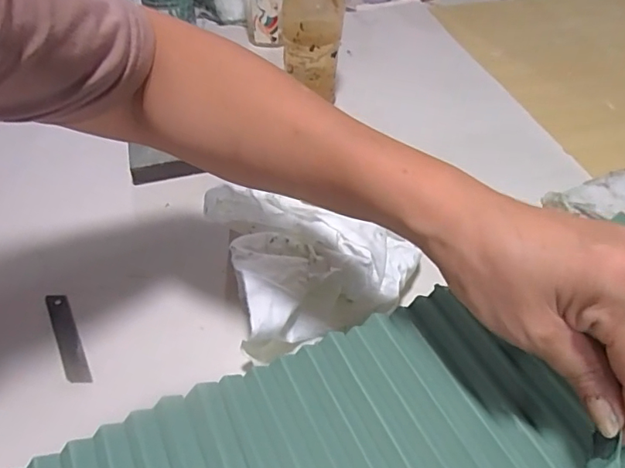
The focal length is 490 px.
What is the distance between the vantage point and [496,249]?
0.206m

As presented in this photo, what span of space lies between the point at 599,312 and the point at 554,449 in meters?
0.097

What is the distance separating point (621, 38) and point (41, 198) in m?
0.916

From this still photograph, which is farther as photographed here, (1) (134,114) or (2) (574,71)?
(2) (574,71)

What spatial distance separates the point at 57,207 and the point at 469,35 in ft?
2.228

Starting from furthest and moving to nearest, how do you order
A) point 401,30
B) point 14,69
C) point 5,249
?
point 401,30 → point 5,249 → point 14,69

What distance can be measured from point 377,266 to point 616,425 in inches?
8.43

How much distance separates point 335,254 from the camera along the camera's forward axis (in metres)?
0.392

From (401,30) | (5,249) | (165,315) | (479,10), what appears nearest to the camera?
(165,315)

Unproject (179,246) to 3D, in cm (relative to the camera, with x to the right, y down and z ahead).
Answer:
(-13.3, 1.3, 48.4)

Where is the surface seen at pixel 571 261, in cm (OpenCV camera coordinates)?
(10.1, 1.1, 18.9)

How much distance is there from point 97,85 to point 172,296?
0.230 metres

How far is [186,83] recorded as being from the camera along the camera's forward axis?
0.276 meters

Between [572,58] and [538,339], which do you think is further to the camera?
[572,58]

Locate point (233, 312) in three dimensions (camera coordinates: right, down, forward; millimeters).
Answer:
(-70, 70, 430)

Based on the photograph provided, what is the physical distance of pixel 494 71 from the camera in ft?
2.396

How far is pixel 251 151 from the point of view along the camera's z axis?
27.1 centimetres

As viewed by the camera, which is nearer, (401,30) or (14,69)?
(14,69)

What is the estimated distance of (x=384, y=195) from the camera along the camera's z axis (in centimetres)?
23.7

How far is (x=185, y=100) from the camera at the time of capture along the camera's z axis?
278 millimetres

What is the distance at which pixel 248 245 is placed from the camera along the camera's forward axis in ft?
1.339

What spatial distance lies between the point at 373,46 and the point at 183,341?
0.578 meters

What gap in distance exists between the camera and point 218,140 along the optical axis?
0.277 meters
